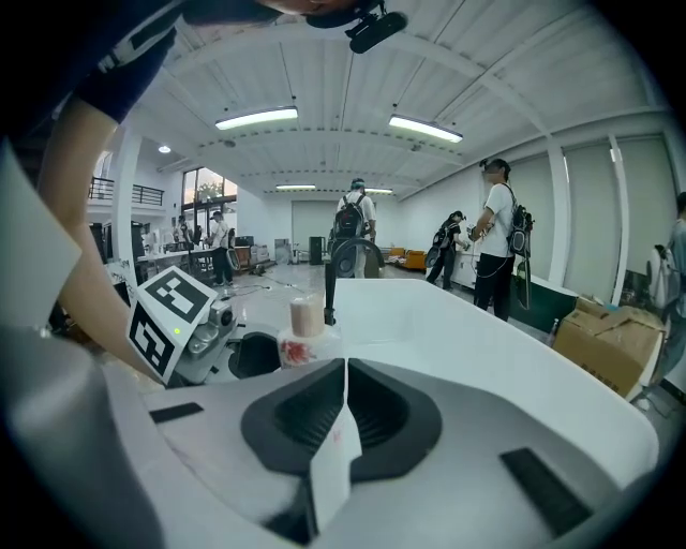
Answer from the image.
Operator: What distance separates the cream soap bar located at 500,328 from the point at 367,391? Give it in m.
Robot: Not in frame
Operator: i need the depth for the point at 451,165
Give it in m.
Robot: 3.27 m
